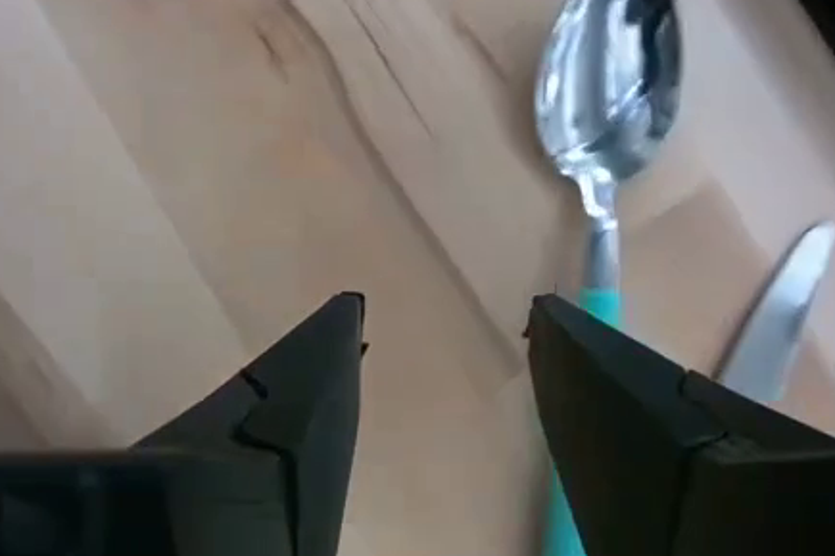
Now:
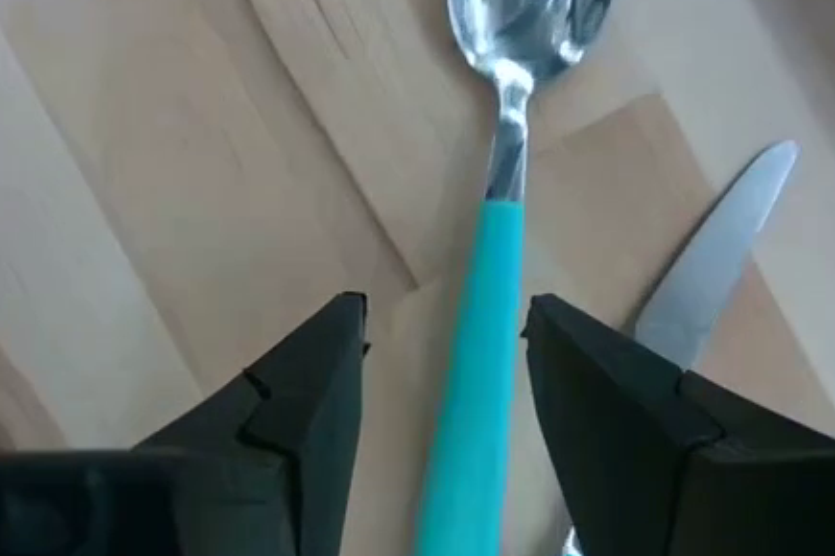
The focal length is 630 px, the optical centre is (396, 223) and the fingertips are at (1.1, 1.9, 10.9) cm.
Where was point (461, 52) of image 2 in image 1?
[548, 159]
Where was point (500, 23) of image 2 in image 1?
[586, 141]
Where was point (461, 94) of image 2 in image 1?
[548, 193]
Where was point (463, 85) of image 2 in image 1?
[549, 185]
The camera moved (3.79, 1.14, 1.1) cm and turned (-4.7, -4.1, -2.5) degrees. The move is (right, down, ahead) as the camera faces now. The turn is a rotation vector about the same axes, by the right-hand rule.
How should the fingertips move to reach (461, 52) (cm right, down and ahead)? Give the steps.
Same point in image 1: (548, 159)
Lens distortion: small
With the camera's turn undone = (548, 159) rotated by (4.7, 4.1, 2.5) degrees = (603, 112)
Disparity in x = 603 - 461 = 142 px
Pixels from centre = 603 - 396 = 207 px
Depth = (focal length * move right - pixels from centre * move ahead) / disparity = (630 * 3.79 - 207 * 1.1) / 142 = (2387.7 - 227.7) / 142 = 2160 / 142 = 15.2 cm
Right of the camera = (x - centre x) * depth / focal length = (461 - 396) * 15.2 / 630 = 1.6 cm
Down from the camera = (y - centre y) * depth / focal length = (52 - 223) * 15.2 / 630 = -4.1 cm
Offset = (right, down, depth) - fingertips = (1.6, -4.1, 15.2) - (1.1, 1.9, 10.9) = (0.5, -6.0, 4.3) cm
Is that point where the fingertips would close? no
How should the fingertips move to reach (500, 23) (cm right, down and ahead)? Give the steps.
Same point in image 1: (586, 141)
Lens distortion: small
With the camera's turn undone = (586, 141) rotated by (4.7, 4.1, 2.5) degrees = (644, 95)
Disparity in x = 644 - 500 = 144 px
Pixels from centre = 644 - 396 = 248 px
Depth = (focal length * move right - pixels from centre * move ahead) / disparity = (630 * 3.79 - 248 * 1.1) / 144 = (2387.7 - 272.8) / 144 = 2114.9 / 144 = 14.7 cm
Right of the camera = (x - centre x) * depth / focal length = (500 - 396) * 14.7 / 630 = 2.4 cm
Down from the camera = (y - centre y) * depth / focal length = (23 - 223) * 14.7 / 630 = -4.7 cm
Offset = (right, down, depth) - fingertips = (2.4, -4.7, 14.7) - (1.1, 1.9, 10.9) = (1.3, -6.6, 3.8) cm
Is that point where the fingertips would close? no
